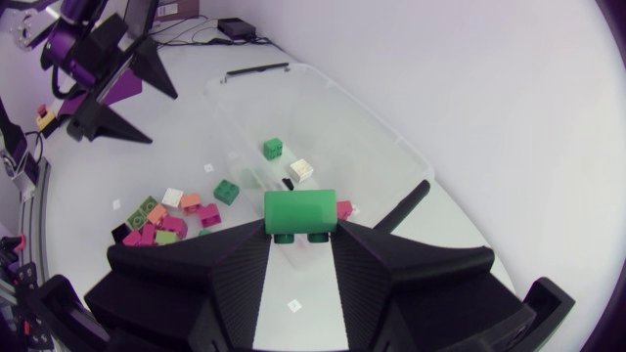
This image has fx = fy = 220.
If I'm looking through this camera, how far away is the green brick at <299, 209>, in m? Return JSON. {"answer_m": 0.096}
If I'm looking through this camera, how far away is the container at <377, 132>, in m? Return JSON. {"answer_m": 0.294}
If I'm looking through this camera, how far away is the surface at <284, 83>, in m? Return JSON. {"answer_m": 0.352}
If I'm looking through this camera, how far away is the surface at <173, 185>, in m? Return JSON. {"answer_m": 0.349}
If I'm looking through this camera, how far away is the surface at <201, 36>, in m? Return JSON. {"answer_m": 0.844}
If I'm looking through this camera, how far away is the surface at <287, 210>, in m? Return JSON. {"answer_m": 0.096}
